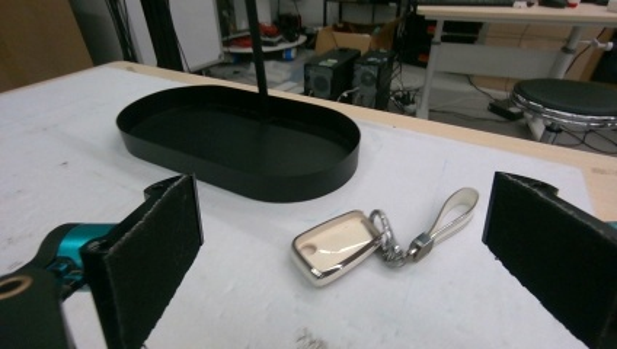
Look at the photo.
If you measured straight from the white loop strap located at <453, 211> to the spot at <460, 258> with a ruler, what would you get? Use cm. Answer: 5.3 cm.
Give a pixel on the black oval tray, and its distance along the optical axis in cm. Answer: <240, 138>, 37.6 cm
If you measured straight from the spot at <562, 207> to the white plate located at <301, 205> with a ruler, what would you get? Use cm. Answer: I can't spot any white plate.
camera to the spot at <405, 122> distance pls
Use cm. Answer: 45.4 cm.
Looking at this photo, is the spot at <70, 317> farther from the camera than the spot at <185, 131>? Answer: No.
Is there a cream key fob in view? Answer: Yes.
